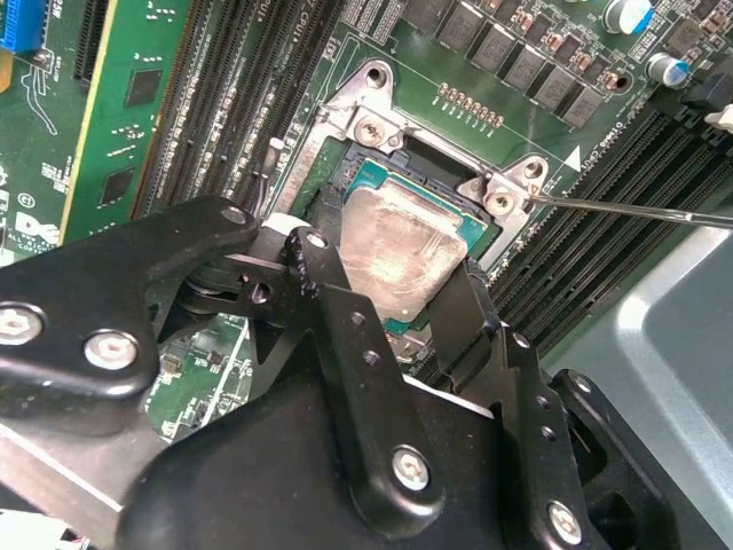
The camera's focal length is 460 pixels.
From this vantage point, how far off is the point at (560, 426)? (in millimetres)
89 millimetres
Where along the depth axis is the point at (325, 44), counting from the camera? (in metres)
0.12 metres
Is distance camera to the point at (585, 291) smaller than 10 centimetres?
no
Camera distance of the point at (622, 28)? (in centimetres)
11 centimetres
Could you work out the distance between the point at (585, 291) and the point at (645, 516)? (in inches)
4 inches
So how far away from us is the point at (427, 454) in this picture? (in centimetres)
6 centimetres
